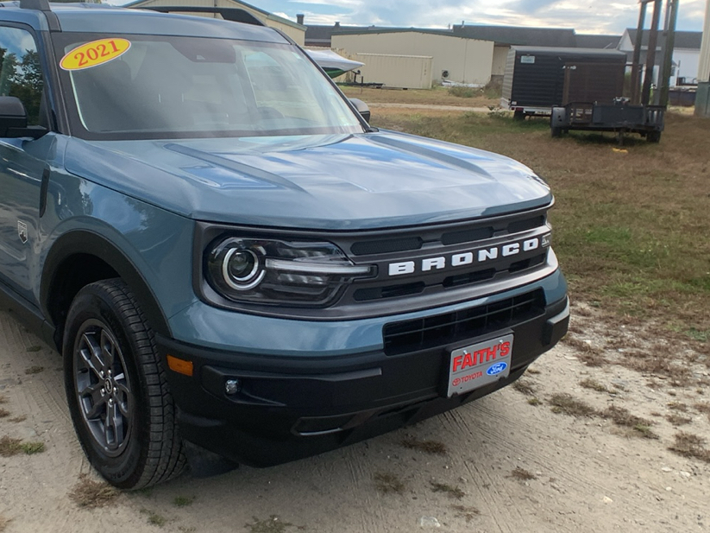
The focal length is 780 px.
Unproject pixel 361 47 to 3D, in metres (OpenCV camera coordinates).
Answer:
(0.51, -18.77, 66.48)

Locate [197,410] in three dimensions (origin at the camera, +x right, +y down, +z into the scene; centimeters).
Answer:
(-53, 48, 261)

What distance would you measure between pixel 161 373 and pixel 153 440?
274mm

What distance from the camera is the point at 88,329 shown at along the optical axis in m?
3.10

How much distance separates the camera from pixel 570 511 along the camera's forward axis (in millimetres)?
3144

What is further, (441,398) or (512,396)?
(512,396)

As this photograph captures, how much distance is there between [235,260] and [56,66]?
61.8 inches

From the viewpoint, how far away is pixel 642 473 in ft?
11.4

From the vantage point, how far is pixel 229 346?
8.22 feet

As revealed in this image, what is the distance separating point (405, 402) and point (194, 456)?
829 millimetres

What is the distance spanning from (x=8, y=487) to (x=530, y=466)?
2195 mm

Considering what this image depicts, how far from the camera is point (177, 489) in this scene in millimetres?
3144

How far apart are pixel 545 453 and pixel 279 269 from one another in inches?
68.5

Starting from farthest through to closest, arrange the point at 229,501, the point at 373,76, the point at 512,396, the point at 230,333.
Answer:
the point at 373,76
the point at 512,396
the point at 229,501
the point at 230,333

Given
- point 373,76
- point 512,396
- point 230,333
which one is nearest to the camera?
point 230,333

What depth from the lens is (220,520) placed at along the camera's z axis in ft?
9.71

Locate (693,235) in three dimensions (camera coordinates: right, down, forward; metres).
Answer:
(3.38, -0.32, 8.05)

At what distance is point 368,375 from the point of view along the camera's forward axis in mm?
2542

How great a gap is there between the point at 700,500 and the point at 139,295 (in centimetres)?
238

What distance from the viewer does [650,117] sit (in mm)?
17483

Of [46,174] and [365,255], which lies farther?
[46,174]

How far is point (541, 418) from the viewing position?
3.95 metres

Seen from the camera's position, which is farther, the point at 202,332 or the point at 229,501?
the point at 229,501
